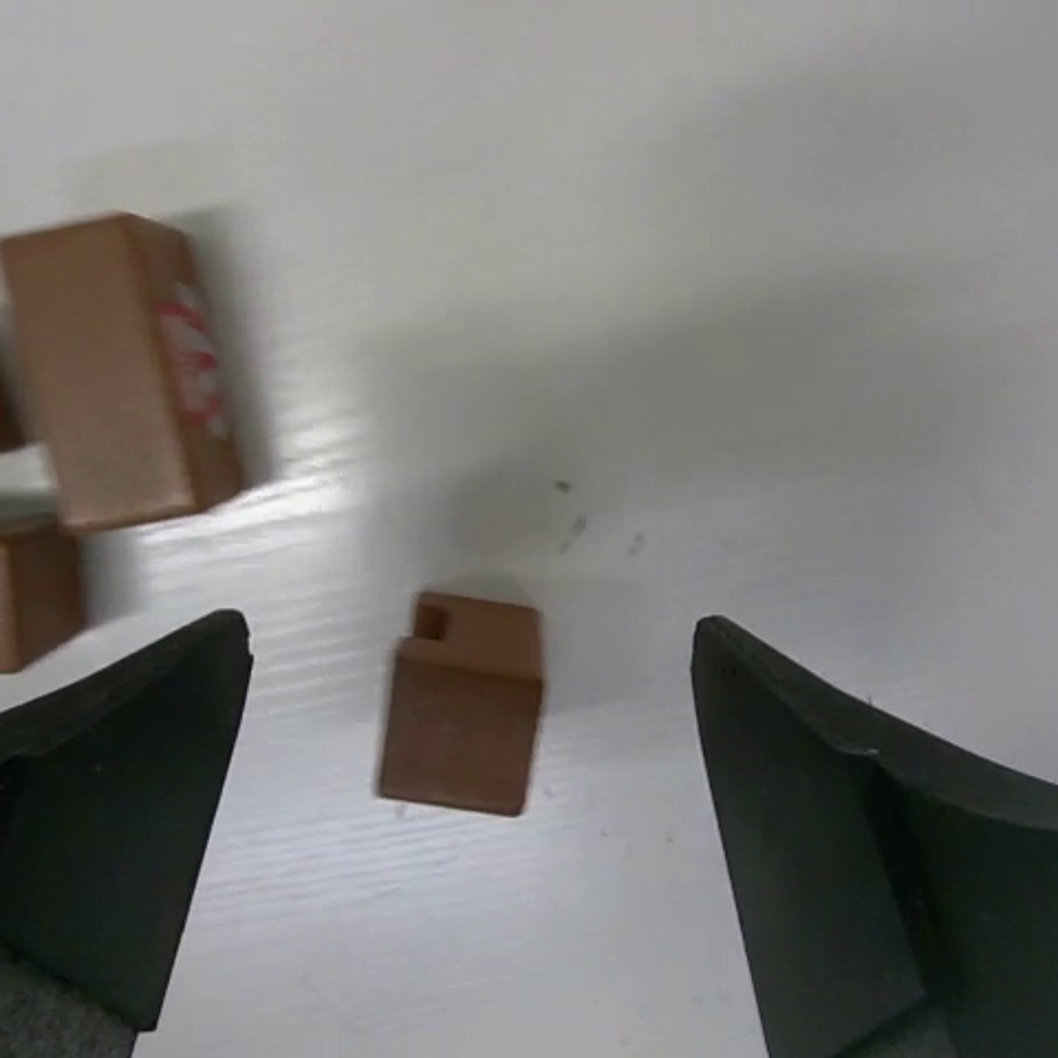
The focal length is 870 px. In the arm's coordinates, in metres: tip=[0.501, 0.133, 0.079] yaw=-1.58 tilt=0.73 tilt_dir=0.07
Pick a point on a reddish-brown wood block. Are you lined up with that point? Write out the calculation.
Reddish-brown wood block: at (468, 671)
Where the gripper would land if lowered straight down: (493, 568)
Gap right in the image ≈ -0.001 m
Gap up in the image ≈ -0.011 m
Image right, in the arm's axes = (cos(yaw), sin(yaw)) = (cos(-1.58), sin(-1.58)) = (-0.009, -1.000)
Image up, in the arm's axes = (-sin(yaw), cos(yaw)) = (1.000, -0.009)
Move = gap right * image right + gap up * image up = -0.001 * (-0.009, -1.000) + (-0.011) * (1.000, -0.009) = (-0.011, 0.001) m
Target = tip + move = (0.501, 0.133) + (-0.011, 0.001) = (0.490, 0.134) m
Distance to move = sqrt((-0.011)^2 + 0.001^2) = 0.011 m
Lined up (within 0.02 m)? 0.011 < 0.02, so yes
